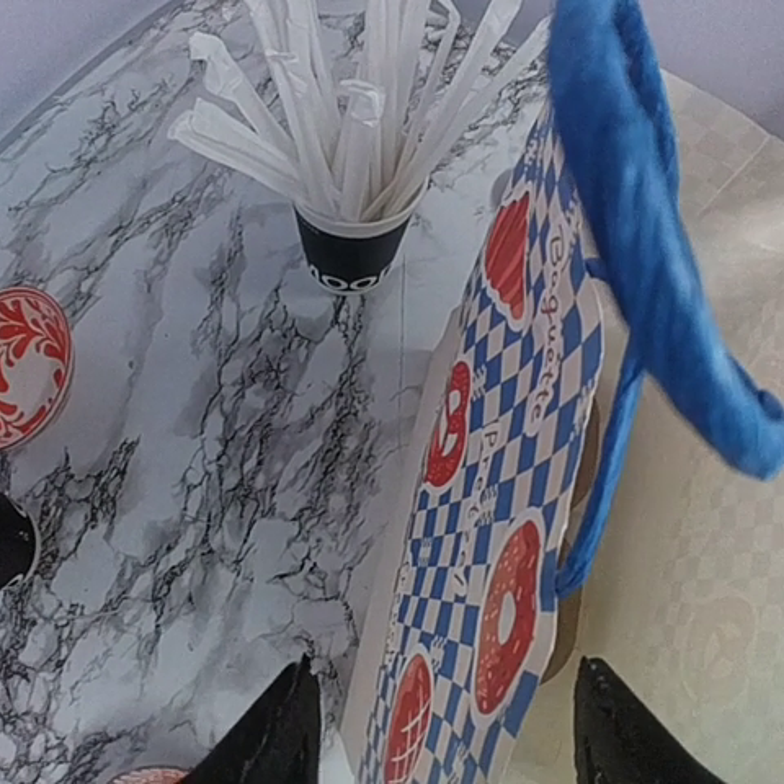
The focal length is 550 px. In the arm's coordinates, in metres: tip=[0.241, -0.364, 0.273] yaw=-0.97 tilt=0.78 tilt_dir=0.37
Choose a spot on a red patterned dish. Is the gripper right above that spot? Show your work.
Red patterned dish: at (8, 358)
Where the gripper would land: (359, 612)
Offset right in the image ≈ -0.270 m
Offset up in the image ≈ 0.156 m
Image right, in the arm's axes = (cos(yaw), sin(yaw)) = (cos(-0.97), sin(-0.97)) = (0.565, -0.825)
Image up, in the arm's axes = (-sin(yaw), cos(yaw)) = (0.825, 0.565)
Move = offset right * image right + offset up * image up = -0.270 * (0.565, -0.825) + 0.156 * (0.825, 0.565) = (-0.024, 0.311) m
Target = tip + move = (0.241, -0.364) + (-0.024, 0.311) = (0.217, -0.053) m
Distance to move = sqrt((-0.024)^2 + 0.311^2) = 0.312 m
Lined up (within 0.02 m)? 0.312 >= 0.02, so no
